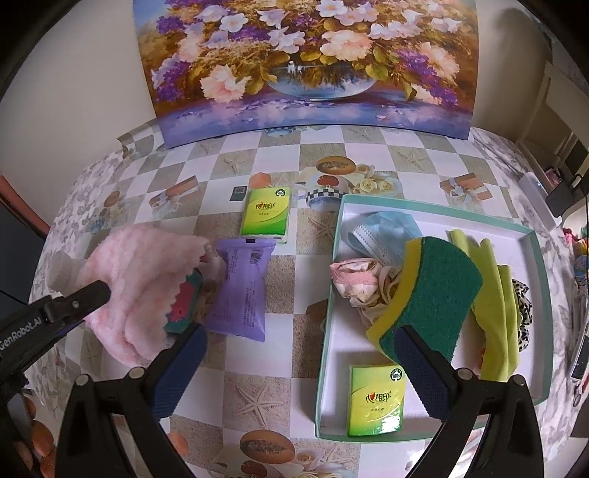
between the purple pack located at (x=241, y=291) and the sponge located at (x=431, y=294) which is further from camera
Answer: The purple pack
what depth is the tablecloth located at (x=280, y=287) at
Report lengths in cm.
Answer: About 22.5 centimeters
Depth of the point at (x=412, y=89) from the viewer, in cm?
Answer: About 25.6 centimeters
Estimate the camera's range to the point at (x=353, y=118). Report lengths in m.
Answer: About 0.315 meters
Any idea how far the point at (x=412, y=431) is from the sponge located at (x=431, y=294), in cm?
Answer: About 13.8 centimeters
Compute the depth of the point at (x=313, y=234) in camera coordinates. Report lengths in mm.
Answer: About 246 millimeters
